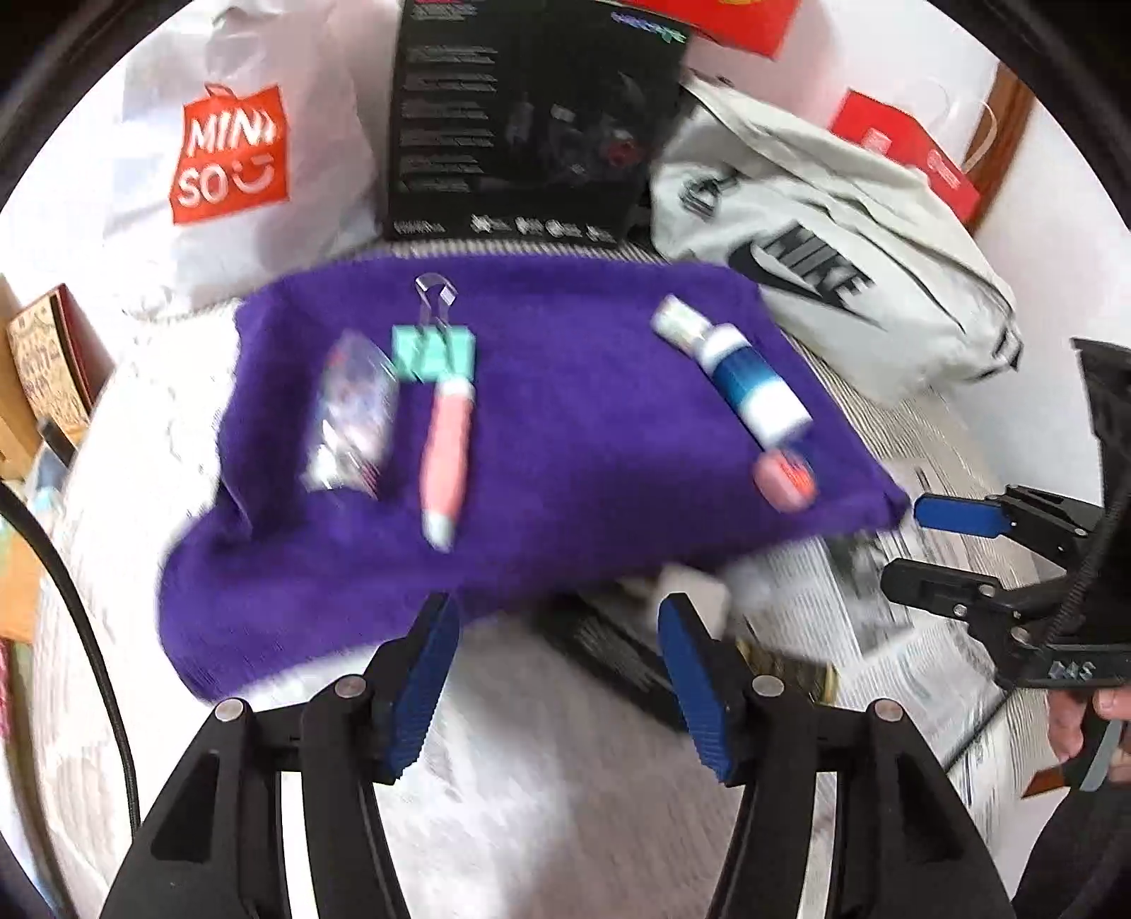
> Let me know whether the pink pen exceeds 0.9 centimeters in width.
[A] Yes
[B] No
A
> For the orange label and the small white bottle, whose distance to the camera is larger?
[A] the small white bottle
[B] the orange label
A
> Which one's nearer, the purple towel or the pink pen?
[A] the purple towel
[B] the pink pen
B
